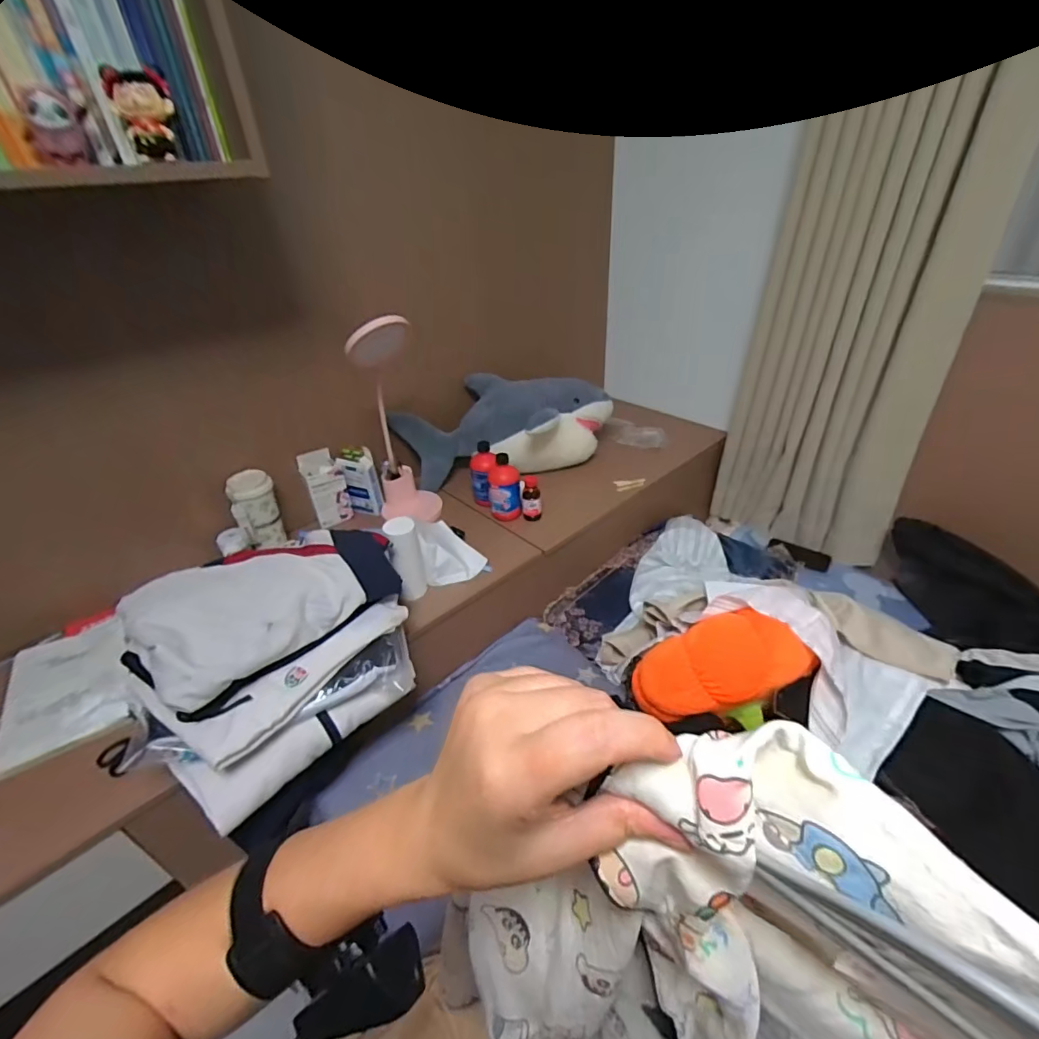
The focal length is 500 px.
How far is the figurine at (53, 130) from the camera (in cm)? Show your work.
Edges: (43, 84), (66, 165)
Physical size ≈ 10.2 cm
Size in the image = sqrt((66 - 43)^2 + (165 - 84)^2) = 84 px
Depth = focal length * physical size / size in the image = 500 * 10.2 / 84 = 60.7 cm
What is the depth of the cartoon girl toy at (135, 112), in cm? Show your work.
Edges: (130, 69), (162, 161)
Physical size ≈ 12.3 cm
Size in the image = sqrt((162 - 130)^2 + (161 - 69)^2) = 97 px
Depth = focal length * physical size / size in the image = 500 * 12.3 / 97 = 63.4 cm
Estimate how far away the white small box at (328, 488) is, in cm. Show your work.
Edges: (313, 450), (341, 524)
Physical size ≈ 18.4 cm
Size in the image = sqrt((341 - 313)^2 + (524 - 450)^2) = 79 px
Depth = focal length * physical size / size in the image = 500 * 18.4 / 79 = 116.5 cm
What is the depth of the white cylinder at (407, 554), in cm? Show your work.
Edges: (395, 517), (420, 598)
Physical size ≈ 15.8 cm
Size in the image = sqrt((420 - 395)^2 + (598 - 517)^2) = 85 px
Depth = focal length * physical size / size in the image = 500 * 15.8 / 85 = 92.9 cm
